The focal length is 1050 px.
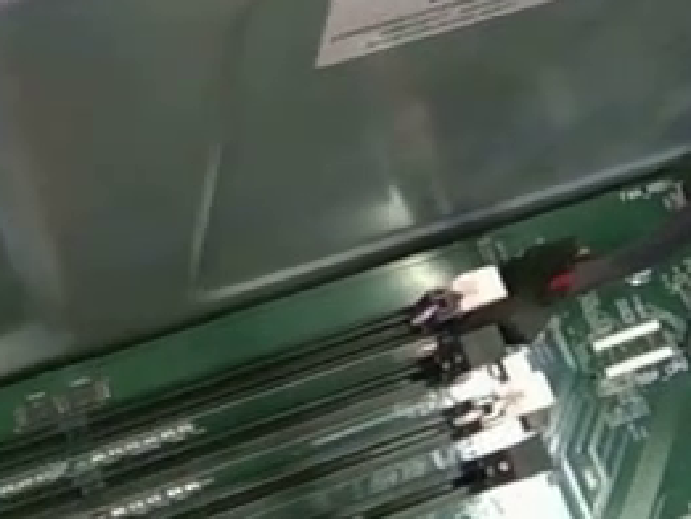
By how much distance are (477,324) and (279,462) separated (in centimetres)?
4.5

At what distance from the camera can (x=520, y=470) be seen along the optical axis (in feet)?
0.62

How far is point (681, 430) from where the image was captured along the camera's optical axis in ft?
0.71

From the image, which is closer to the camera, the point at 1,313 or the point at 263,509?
the point at 1,313

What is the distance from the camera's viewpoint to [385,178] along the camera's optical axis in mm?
168

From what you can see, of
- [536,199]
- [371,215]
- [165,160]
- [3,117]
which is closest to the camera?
[3,117]

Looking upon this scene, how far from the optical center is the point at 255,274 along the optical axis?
0.20 m

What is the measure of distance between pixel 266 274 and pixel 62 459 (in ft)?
0.17

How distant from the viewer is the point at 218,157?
0.426 feet

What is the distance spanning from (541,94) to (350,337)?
0.231ft

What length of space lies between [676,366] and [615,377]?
0.01 metres

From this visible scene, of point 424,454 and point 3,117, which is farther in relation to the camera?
point 424,454

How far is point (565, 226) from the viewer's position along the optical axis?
0.23 meters

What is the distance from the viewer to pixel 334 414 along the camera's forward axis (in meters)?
0.20

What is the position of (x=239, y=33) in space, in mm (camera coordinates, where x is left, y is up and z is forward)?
(10, 22, 99)

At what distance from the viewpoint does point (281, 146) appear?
136 mm

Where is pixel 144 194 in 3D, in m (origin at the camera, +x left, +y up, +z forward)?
(0.026, 0.008, 0.133)

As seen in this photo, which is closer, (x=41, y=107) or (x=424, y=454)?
(x=41, y=107)

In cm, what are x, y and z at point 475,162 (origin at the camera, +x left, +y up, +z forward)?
(-2.1, 1.6, 17.9)

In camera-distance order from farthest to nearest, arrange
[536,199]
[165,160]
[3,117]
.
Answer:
1. [536,199]
2. [165,160]
3. [3,117]

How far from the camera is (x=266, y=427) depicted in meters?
0.20

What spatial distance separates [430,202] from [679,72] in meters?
0.05

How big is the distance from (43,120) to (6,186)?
15 mm
